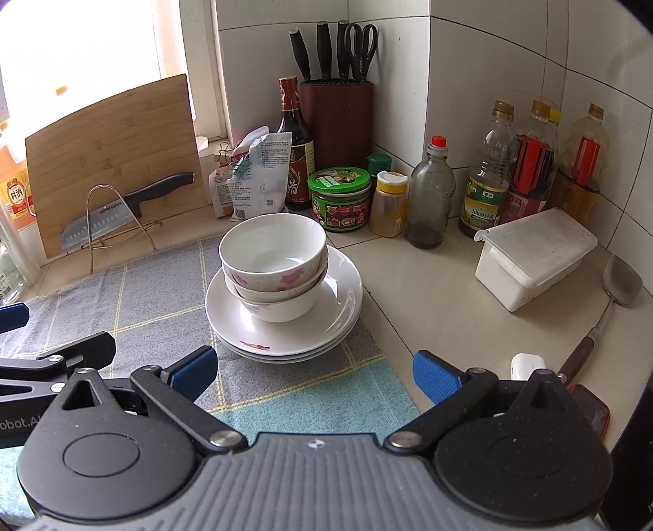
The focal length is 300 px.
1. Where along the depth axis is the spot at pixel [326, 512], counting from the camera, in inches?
1.5 in
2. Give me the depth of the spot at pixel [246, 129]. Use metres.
0.527 m
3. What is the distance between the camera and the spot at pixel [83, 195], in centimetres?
40.8 cm
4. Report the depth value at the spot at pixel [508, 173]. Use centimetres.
38.7 cm
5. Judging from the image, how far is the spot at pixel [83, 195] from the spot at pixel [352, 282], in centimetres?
48.3 cm
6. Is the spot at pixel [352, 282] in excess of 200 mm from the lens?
yes
